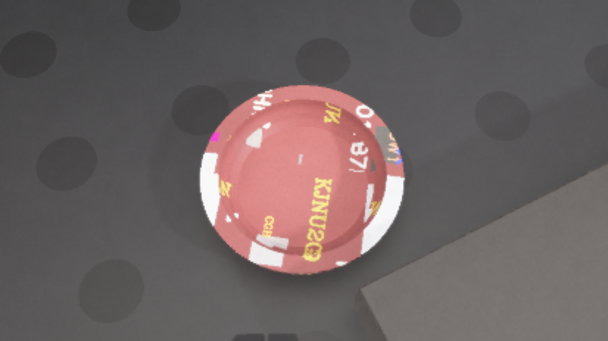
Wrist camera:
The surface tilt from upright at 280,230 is 90°.
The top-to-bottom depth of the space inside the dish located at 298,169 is 8 millimeters.
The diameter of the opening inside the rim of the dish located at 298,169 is 47 millimeters.
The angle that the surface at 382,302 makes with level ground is 0°.
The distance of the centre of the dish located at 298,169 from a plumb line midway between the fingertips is 56 millimeters.
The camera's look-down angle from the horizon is 67°.
